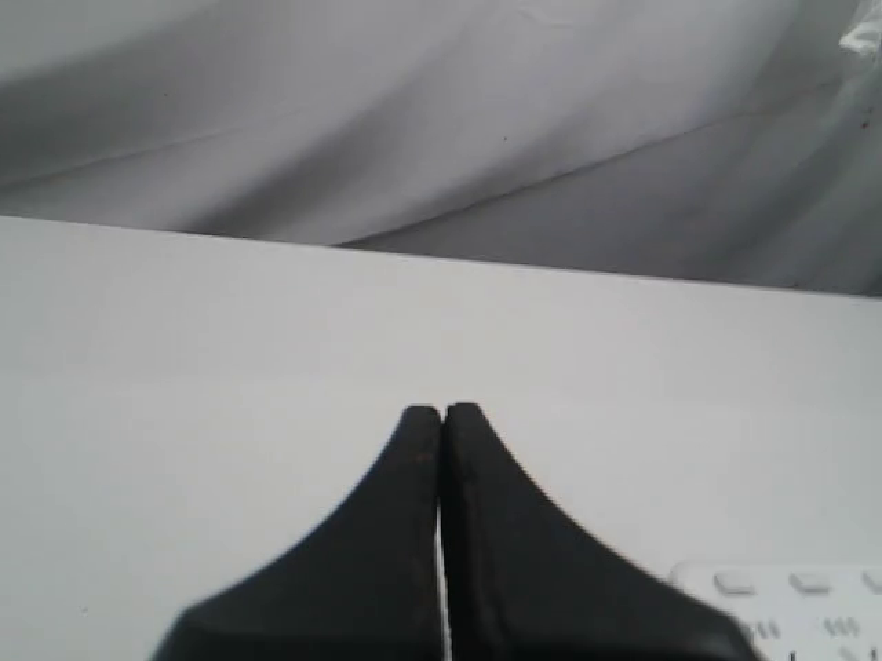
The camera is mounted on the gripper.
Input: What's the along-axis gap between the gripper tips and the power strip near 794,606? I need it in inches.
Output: 5.6 in
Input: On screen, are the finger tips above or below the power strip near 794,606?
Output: above
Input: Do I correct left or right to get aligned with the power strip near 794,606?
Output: right
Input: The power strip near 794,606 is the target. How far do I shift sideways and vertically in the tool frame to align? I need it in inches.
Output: right: 6.3 in, down: 6.7 in
